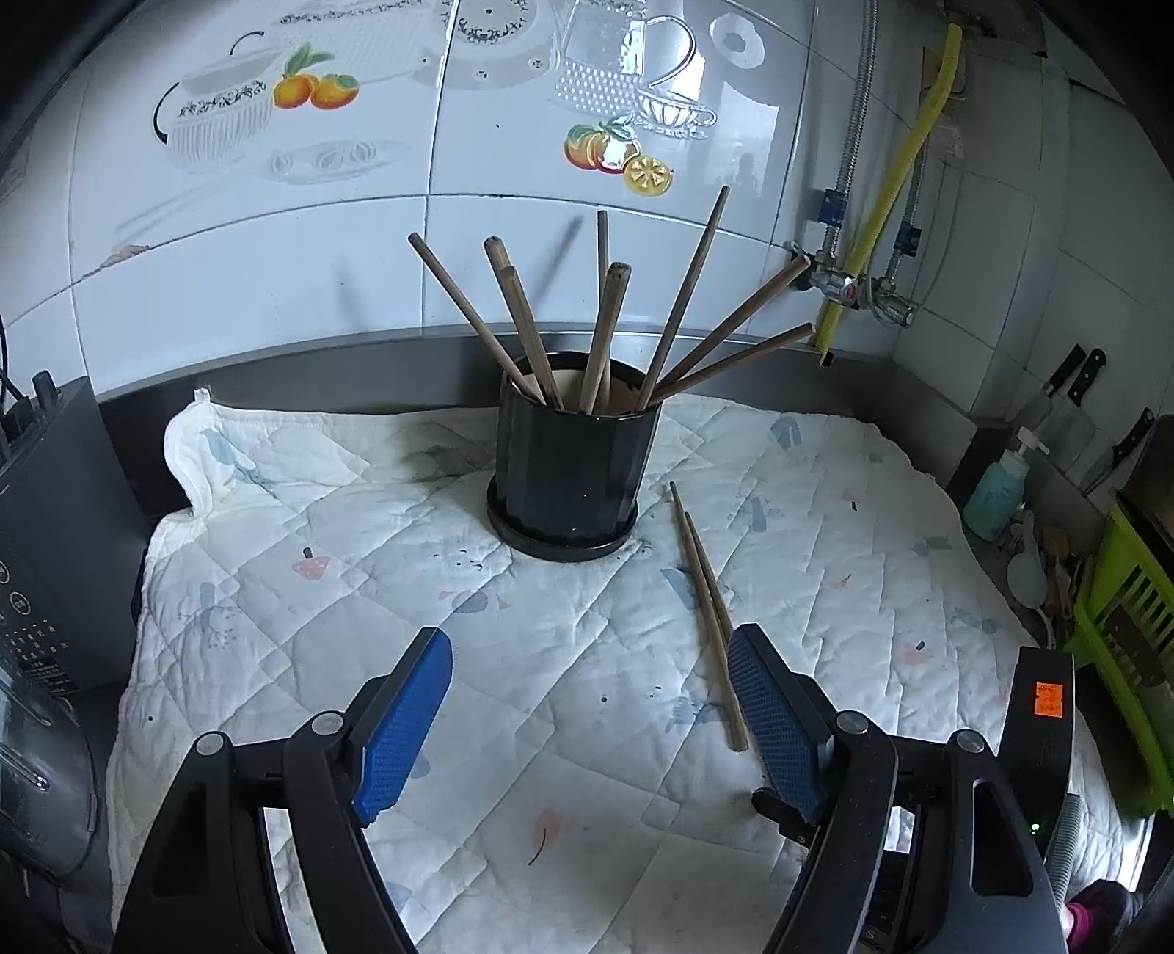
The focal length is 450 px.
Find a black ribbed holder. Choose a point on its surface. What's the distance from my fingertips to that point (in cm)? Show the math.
Where the fingertips would meet: at (586, 627), depth ~ 13.1 cm
Black ribbed holder: at (564, 485), depth ~ 27.7 cm
Ahead = object depth - fingertip depth = 27.7 - 13.1 = 14.6 cm
Right of the fingertips ~ -1.4 cm
Down from the fingertips ~ -5.0 cm
Total distance = sqrt(ahead**2 + right**2 + down**2) = sqrt(14.6**2 + (-1.4)**2 + (-5.0)**2) = 15.5 cm
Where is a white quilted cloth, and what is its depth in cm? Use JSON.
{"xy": [572, 806], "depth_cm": 18.2}
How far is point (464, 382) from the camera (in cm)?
34.0
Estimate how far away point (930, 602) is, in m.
0.324
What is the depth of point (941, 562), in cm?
37.0
